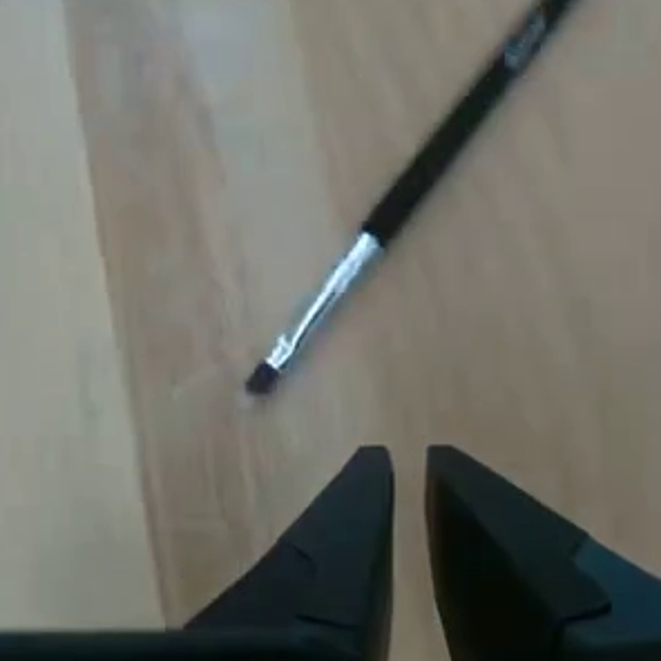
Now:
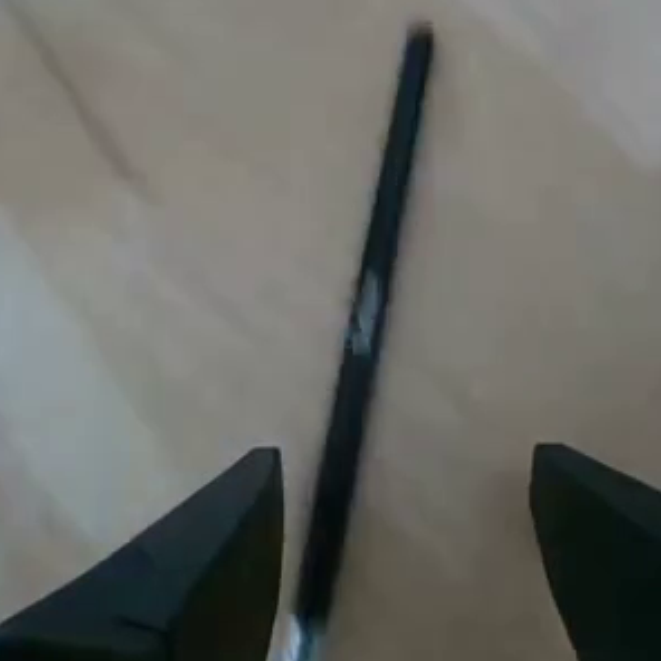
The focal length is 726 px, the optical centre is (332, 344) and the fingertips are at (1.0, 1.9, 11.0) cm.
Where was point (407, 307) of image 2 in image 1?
[560, 65]
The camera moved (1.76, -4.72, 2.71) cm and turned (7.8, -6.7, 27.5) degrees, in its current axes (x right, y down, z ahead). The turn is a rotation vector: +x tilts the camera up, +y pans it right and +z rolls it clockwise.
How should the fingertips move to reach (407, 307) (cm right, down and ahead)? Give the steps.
Same point in image 1: (560, 65)
Lens distortion: small
With the camera's turn undone = (560, 65) rotated by (-7.8, 6.7, -27.5) degrees = (508, 72)
Disparity in y = 72 - 307 = -235 px
Pixels from centre = 72 - 344 = -272 px
Depth = (focal length * move down - pixels from centre * move ahead) / disparity = (726 * (-4.72) - (-272) * 2.71) / (-235) = (-3426.72 - (-737.12)) / (-235) = -2689.6 / (-235) = 11.4 cm
Right of the camera = (x - centre x) * depth / focal length = (407 - 332) * 11.4 / 726 = 1.2 cm
Down from the camera = (y - centre y) * depth / focal length = (307 - 344) * 11.4 / 726 = -0.6 cm
From the fingertips = (right, down, depth) - fingertips = (1.2, -0.6, 11.4) - (1.0, 1.9, 11.0) = (0.2, -2.5, 0.4) cm
Between the fingers? no
